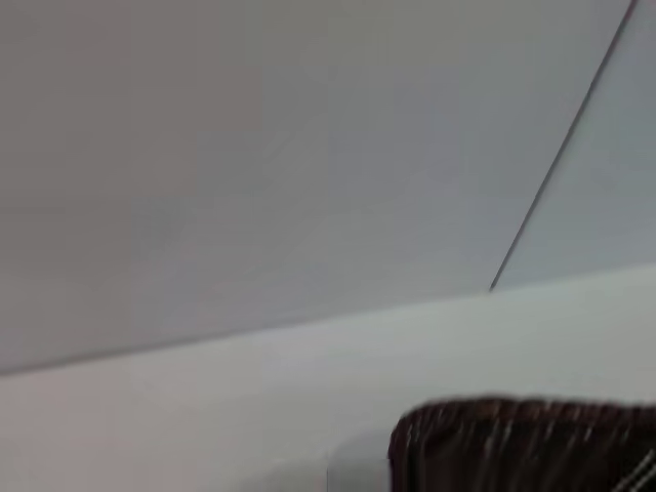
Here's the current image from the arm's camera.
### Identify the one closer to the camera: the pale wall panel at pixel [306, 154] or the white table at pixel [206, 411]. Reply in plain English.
Going with the pale wall panel.

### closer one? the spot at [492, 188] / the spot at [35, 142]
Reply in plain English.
The spot at [35, 142] is nearer.

